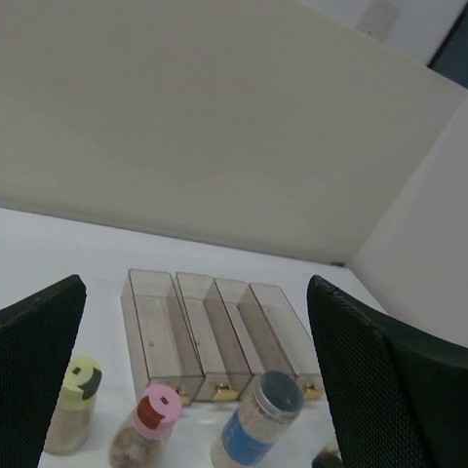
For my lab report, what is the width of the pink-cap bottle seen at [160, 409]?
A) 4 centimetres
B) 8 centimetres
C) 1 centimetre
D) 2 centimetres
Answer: A) 4 centimetres
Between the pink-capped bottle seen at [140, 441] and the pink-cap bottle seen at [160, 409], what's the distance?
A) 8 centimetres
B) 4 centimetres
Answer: B) 4 centimetres
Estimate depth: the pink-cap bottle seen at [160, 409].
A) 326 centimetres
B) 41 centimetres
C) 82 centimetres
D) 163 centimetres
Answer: B) 41 centimetres
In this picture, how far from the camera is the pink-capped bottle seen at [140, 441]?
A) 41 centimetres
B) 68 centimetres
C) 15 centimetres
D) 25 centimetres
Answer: A) 41 centimetres
